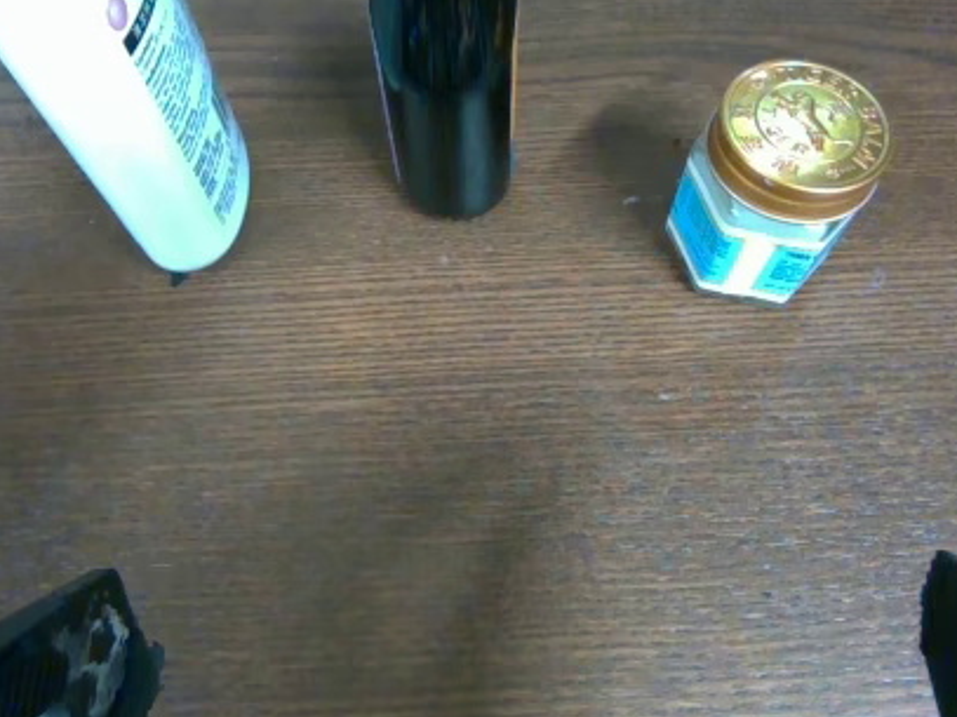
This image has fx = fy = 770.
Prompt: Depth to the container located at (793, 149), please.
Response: 163 millimeters

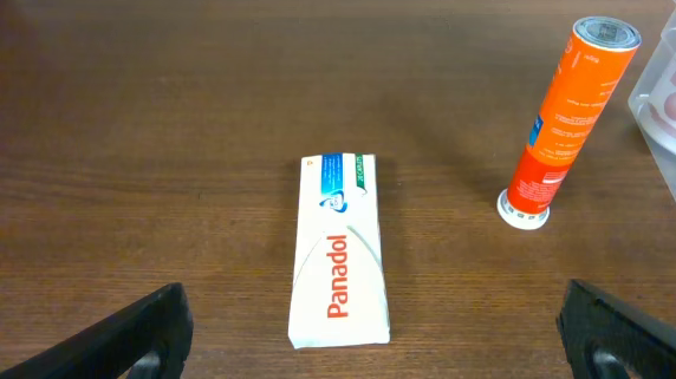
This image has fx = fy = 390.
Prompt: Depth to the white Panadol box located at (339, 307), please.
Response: 198 millimeters

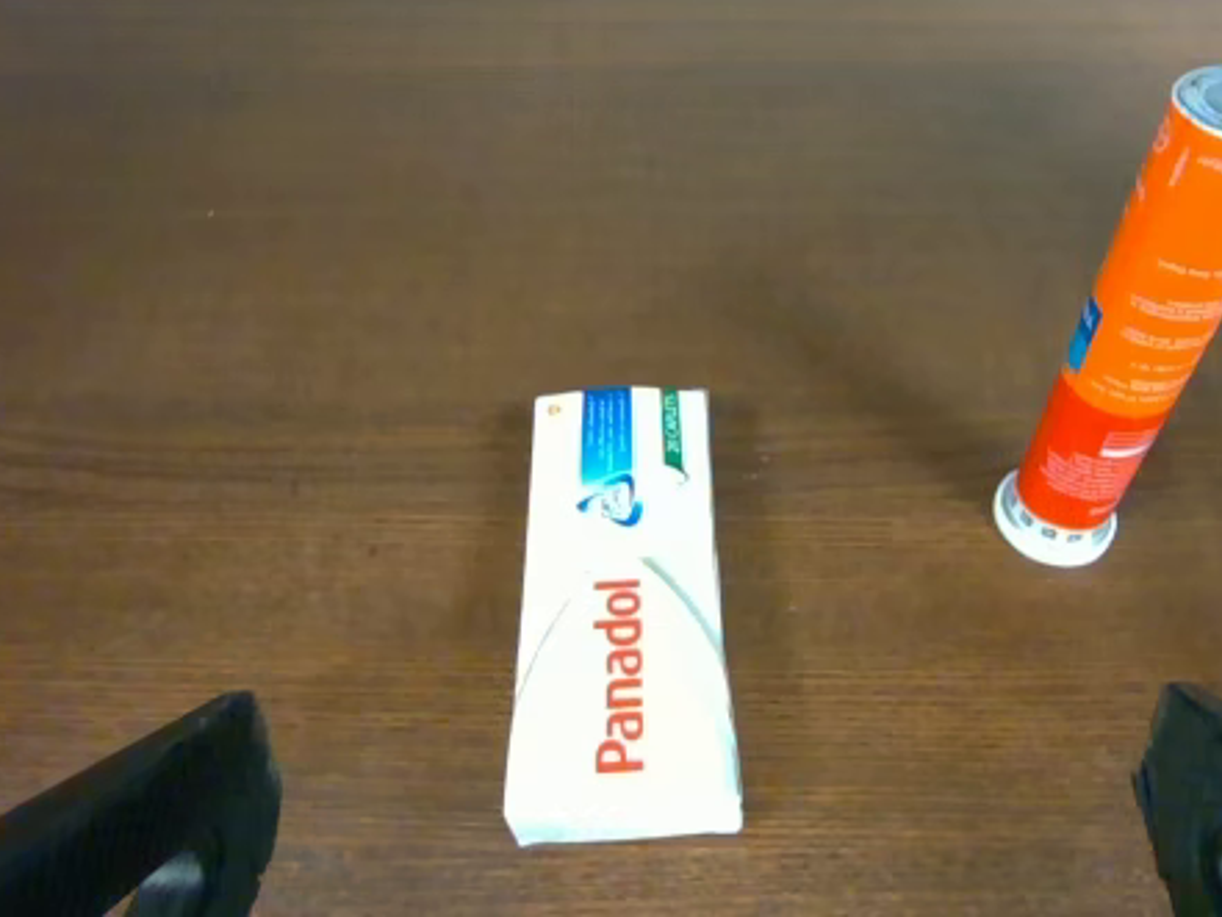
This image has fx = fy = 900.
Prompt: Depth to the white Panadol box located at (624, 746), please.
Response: 199 millimeters

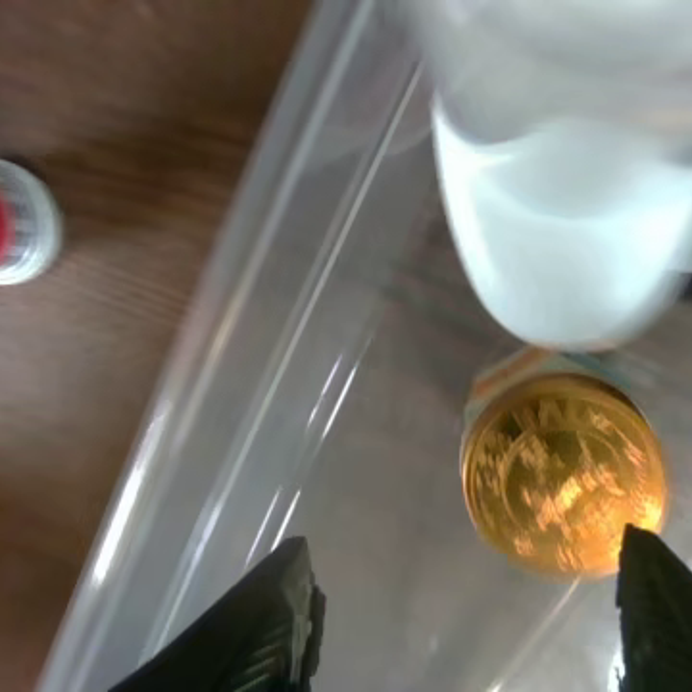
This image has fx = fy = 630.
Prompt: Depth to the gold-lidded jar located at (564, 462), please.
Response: 118 millimeters

